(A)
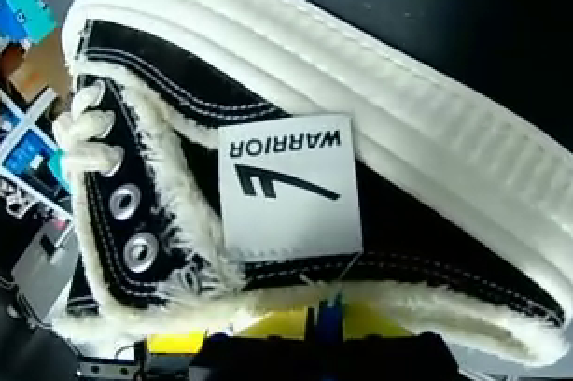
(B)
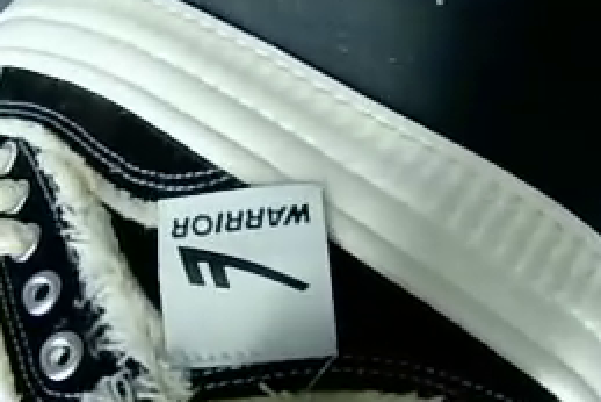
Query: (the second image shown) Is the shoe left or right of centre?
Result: Right.
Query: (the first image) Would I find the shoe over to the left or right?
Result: Right.
